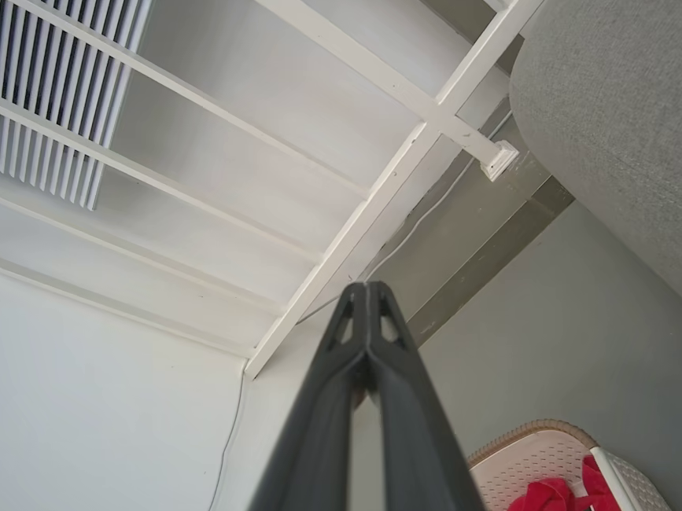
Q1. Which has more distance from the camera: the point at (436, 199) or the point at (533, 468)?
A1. The point at (436, 199).

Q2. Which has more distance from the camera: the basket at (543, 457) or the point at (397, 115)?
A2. The point at (397, 115).

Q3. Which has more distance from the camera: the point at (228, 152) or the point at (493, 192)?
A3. The point at (228, 152).

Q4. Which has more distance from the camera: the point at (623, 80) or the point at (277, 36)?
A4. The point at (277, 36).

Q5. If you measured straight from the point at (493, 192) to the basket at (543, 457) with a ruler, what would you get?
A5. Approximately 481 millimetres.

